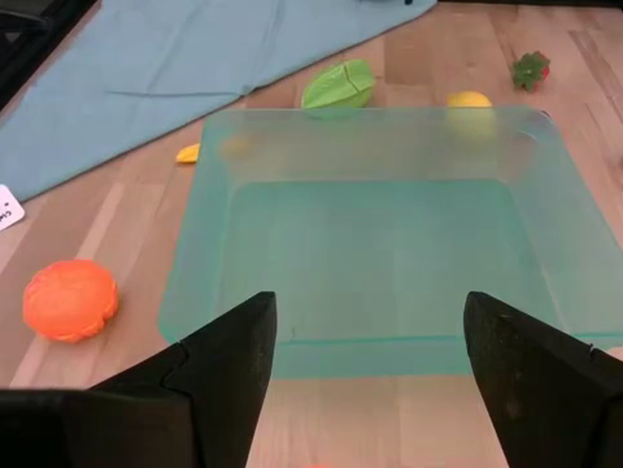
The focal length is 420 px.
1. Ignoring left-right and up-down, how far ahead of the fingers along the gripper's pointing direction is the orange fruit near (69, 298)? In centimetres, please. Leave out the unit.
12.4
2. left or right for the orange fruit near (69, 298)
left
3. How far ahead along the tool axis is the container near (370, 212) from the TCP? In centimetres, please. Leave out the unit.
22.8
